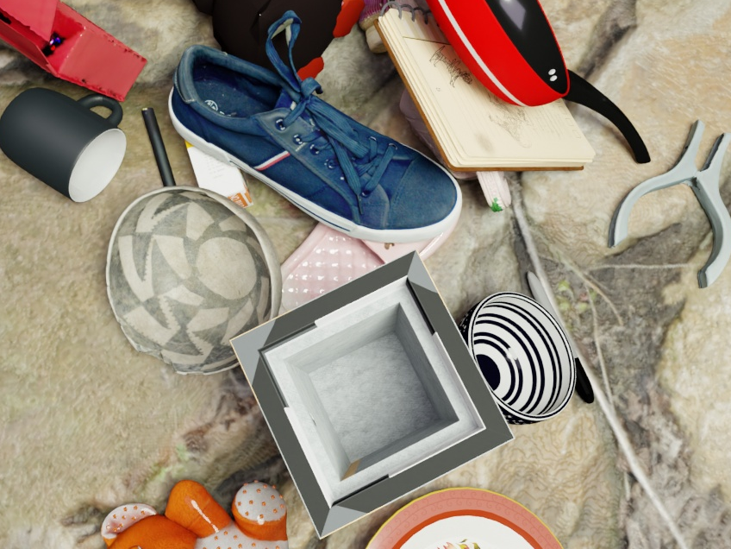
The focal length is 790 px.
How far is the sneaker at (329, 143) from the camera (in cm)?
71.1
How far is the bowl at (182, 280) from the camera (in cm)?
74.7
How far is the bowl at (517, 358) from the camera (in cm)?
73.3
